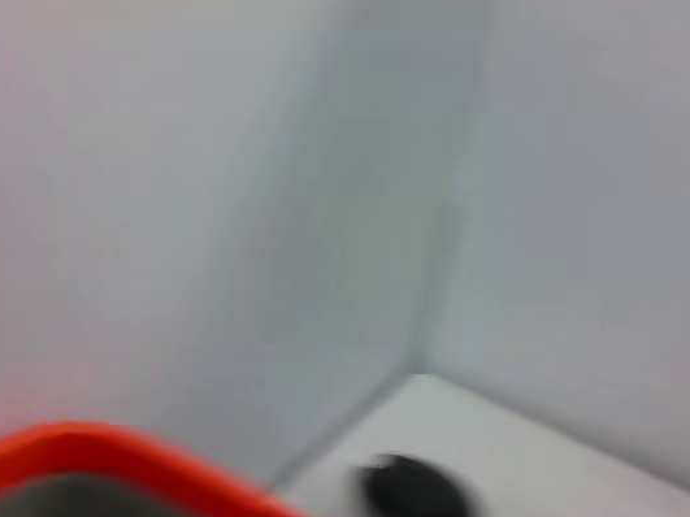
Operator: Estimate the camera's range to pixel column 299, row 196. Give it in inches. Reply in plain English.
Robot: The depth is 22.8 inches.
Operator: How far apart, point to point, are pixel column 299, row 196 and pixel column 381, row 305? Give it in inches. Reply in plain English.
Robot: About 9.6 inches.
Operator: From the camera's point of view, is pixel column 552, row 428 more than 21 inches away?
Robot: Yes.
Operator: how far away is pixel column 381, row 305 from the camera in this shot
Give it in inches. Reply in plain English.
Robot: Somewhere near 31.2 inches.
Operator: Which has more distance from the camera: pixel column 558, row 95 or pixel column 63, row 398? Reply in plain English.
Robot: My answer is pixel column 558, row 95.
Operator: Report the depth value at pixel column 205, row 73. Give it in inches. Reply in plain English.
Robot: Depth: 17.1 inches.
Operator: Guess how far pixel column 611, row 383 is from the lens. Give it in inches. Reply in plain English.
Robot: 33.2 inches, roughly.
Operator: What's the spatial distance between pixel column 552, row 428 and pixel column 558, row 95? Give it in inches. Reply in plain English.
Robot: They're about 14.1 inches apart.
